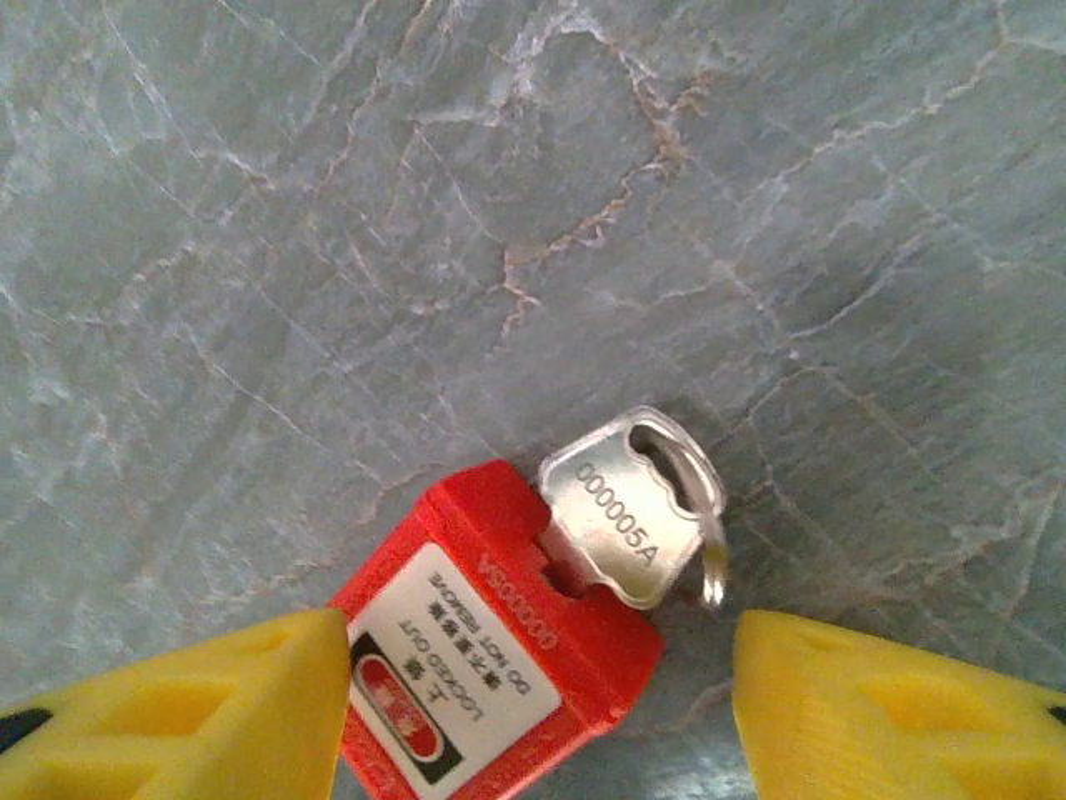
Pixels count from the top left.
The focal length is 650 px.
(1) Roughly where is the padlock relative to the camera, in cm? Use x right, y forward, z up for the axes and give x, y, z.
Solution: (0.1, 8.2, -3.1)
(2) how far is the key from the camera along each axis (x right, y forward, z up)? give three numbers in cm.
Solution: (1.2, 8.7, -1.5)
